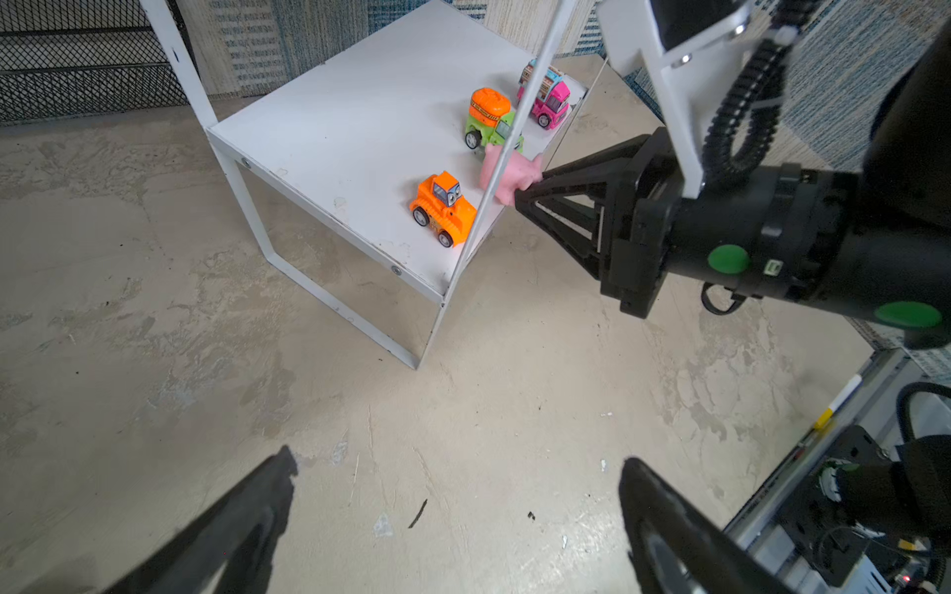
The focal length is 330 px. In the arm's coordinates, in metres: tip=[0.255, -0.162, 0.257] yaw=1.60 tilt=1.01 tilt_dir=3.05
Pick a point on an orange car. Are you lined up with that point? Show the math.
Orange car: pixel (441, 209)
Spot straight below the gripper: (403, 493)
Gap right in the picture: about 0.003 m
Gap up in the picture: about 0.145 m
Picture right, in the arm's axes = (cos(yaw), sin(yaw)) = (cos(1.60), sin(1.60)) = (-0.029, 1.000)
Picture up, in the arm's axes = (-sin(yaw), cos(yaw)) = (-1.000, -0.029)
Move = gap right * picture right + gap up * picture up = 0.003 * (-0.029, 1.000) + 0.145 * (-1.000, -0.029) = (-0.145, -0.001) m
New position = tip + move = (0.255, -0.162) + (-0.145, -0.001) = (0.110, -0.163) m
Distance to move = sqrt((-0.145)^2 + (-0.001)^2) = 0.145 m
Lined up (within 0.02 m)? 0.145 >= 0.02, so no
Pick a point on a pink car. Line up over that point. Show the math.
Pink car: pixel (550, 110)
Spot straight below the gripper: (403, 493)
Gap right in the picture: about 0.100 m
Gap up in the picture: about 0.271 m
Picture right, in the arm's axes = (cos(yaw), sin(yaw)) = (cos(1.60), sin(1.60)) = (-0.029, 1.000)
Picture up, in the arm's axes = (-sin(yaw), cos(yaw)) = (-1.000, -0.029)
Move = gap right * picture right + gap up * picture up = 0.100 * (-0.029, 1.000) + 0.271 * (-1.000, -0.029) = (-0.274, 0.092) m
New position = tip + move = (0.255, -0.162) + (-0.274, 0.092) = (-0.019, -0.070) m
Distance to move = sqrt((-0.274)^2 + 0.092^2) = 0.289 m
Lined up already (within 0.02 m)? 0.289 >= 0.02, so no
